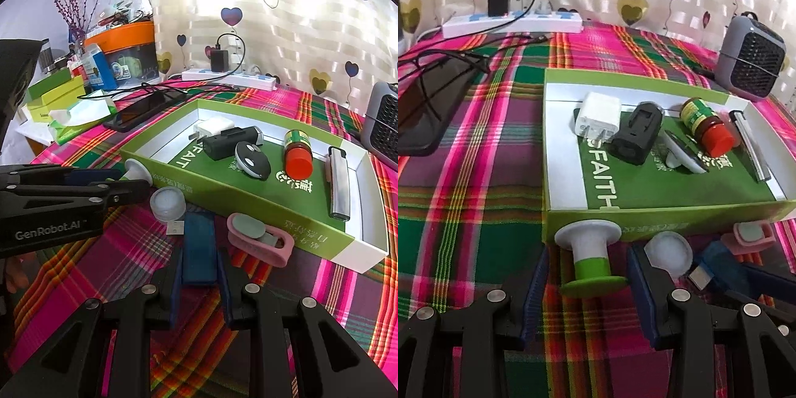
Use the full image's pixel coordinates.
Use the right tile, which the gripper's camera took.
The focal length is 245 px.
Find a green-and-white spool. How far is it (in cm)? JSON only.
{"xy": [589, 256], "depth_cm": 10.6}
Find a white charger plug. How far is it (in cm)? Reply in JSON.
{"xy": [598, 115], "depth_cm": 17.8}
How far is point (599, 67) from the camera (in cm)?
28.3
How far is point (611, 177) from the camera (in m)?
0.17
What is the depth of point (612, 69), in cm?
28.4
